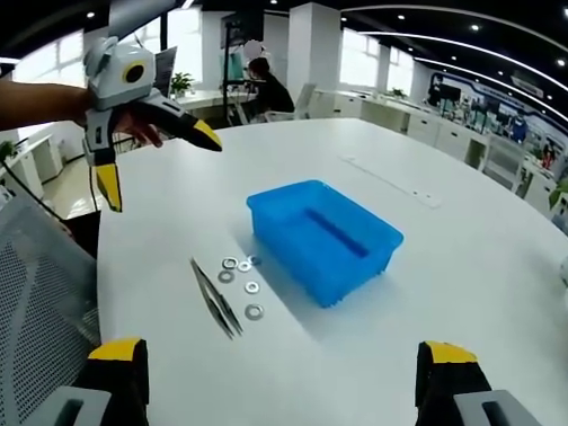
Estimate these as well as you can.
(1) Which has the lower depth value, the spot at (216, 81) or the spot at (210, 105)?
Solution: spot at (210, 105)
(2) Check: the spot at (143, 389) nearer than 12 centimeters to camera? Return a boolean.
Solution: True
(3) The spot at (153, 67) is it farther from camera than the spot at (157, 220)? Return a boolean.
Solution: False
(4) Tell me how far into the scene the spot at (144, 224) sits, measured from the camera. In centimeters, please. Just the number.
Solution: 33.9
